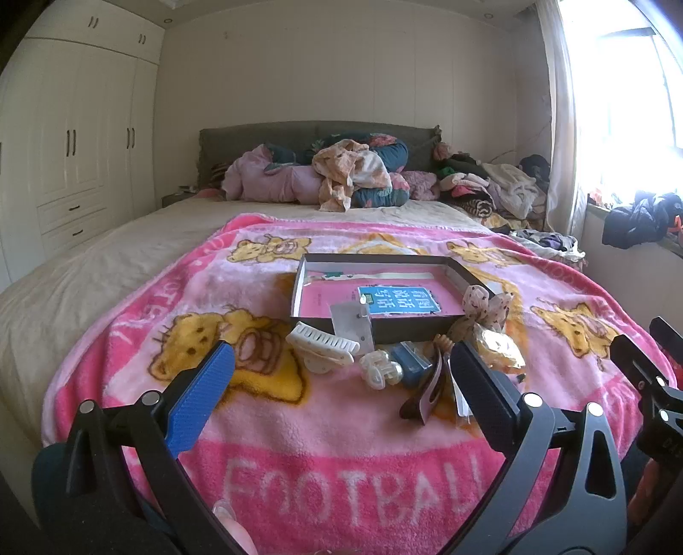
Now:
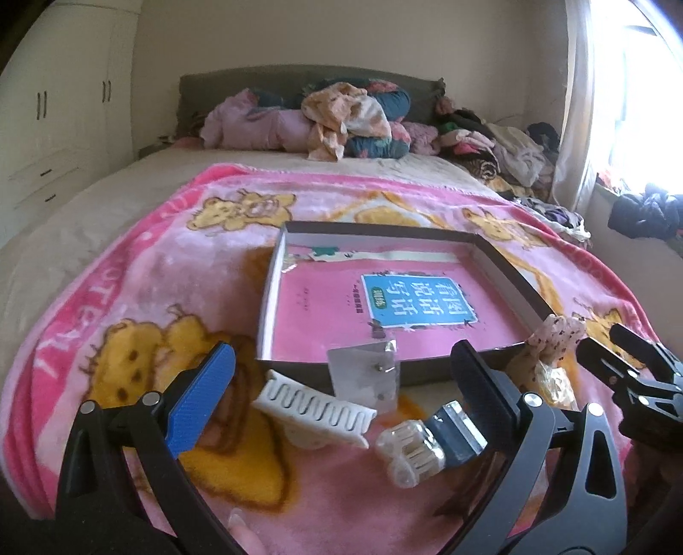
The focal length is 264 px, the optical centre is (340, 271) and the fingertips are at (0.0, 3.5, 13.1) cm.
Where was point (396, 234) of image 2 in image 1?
[385, 261]
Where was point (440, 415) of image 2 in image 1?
[398, 347]
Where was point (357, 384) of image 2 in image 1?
[346, 328]
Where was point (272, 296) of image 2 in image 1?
[297, 298]
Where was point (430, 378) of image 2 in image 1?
[398, 336]
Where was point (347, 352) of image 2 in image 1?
[340, 306]
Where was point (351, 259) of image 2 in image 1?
[351, 278]
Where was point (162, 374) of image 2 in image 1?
[225, 335]
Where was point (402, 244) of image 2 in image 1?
[390, 268]
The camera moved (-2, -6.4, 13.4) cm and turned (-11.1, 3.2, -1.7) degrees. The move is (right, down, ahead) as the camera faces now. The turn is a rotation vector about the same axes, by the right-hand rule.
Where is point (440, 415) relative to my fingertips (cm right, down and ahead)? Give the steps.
Same point in image 1: (398, 347)
Lens distortion: too large to triangulate
Depth ≈ 14.2 cm
Right of the camera ≈ 6.4 cm
Down from the camera ≈ 9.2 cm
From the fingertips = (right, down, depth) − fingertips = (6.4, 9.2, 14.2) − (0.0, 3.5, 13.1) = (6.4, 5.7, 1.1) cm
Would the fingertips close on that exact spot? no
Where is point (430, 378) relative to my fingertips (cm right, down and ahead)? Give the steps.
Same point in image 1: (398, 336)
Lens distortion: too large to triangulate
Depth ≈ 18.6 cm
Right of the camera ≈ 7.1 cm
Down from the camera ≈ 8.3 cm
From the fingertips = (right, down, depth) − fingertips = (7.1, 8.3, 18.6) − (0.0, 3.5, 13.1) = (7.1, 4.8, 5.5) cm
Would the fingertips close on that exact spot? no
